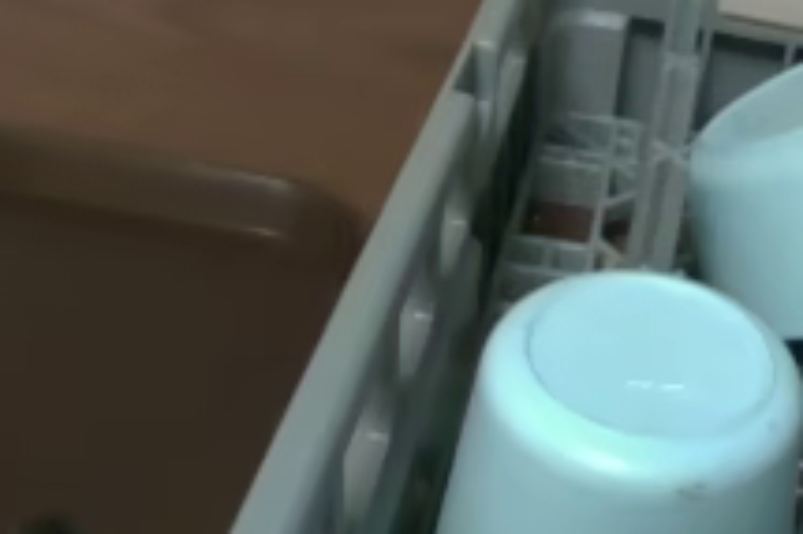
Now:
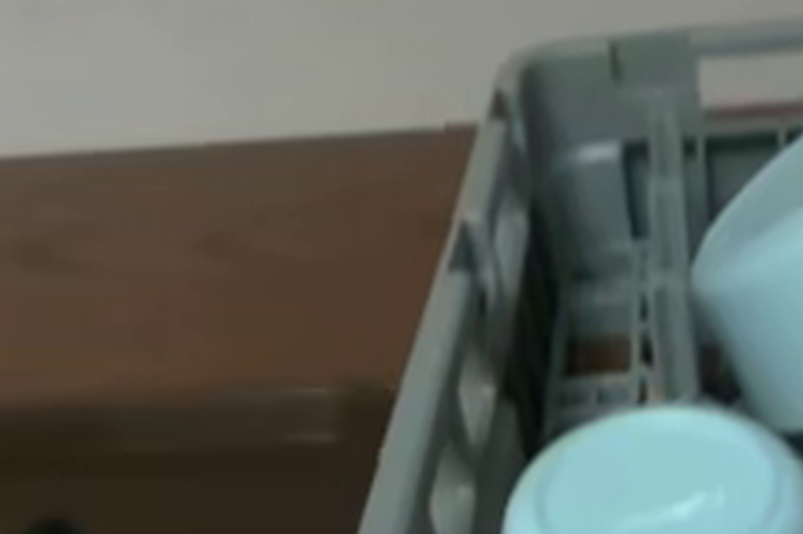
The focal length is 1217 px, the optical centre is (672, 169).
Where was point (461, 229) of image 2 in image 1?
[470, 54]
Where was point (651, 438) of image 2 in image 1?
[653, 301]
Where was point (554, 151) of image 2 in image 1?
[560, 6]
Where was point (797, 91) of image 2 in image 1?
out of view
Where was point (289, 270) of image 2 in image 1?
[254, 58]
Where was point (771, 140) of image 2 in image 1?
[777, 50]
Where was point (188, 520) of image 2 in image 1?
[109, 279]
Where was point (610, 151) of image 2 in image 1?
[615, 21]
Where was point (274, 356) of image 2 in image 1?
[225, 139]
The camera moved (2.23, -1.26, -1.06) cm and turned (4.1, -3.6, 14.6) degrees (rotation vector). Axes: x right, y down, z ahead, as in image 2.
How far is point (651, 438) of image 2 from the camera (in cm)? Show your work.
Same point in image 1: (653, 301)
Lens distortion: small
With the camera's turn undone = (653, 301) rotated by (-4.1, 3.6, -14.6) degrees = (774, 380)
Shift in x = 774 - 651 = 123 px
Pixels from centre = 774 - 672 = 102 px
Depth = (focal length · move right - pixels from centre · move ahead) / shift = (1217 · 2.23 - 102 · (-1.06)) / 123 = (2713.91 - (-108.12)) / 123 = 2822.03 / 123 = 22.9 cm
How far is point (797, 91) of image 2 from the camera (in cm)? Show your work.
Same point in image 1: out of view, so can't triangulate
Estimated depth ≈ 45.6 cm
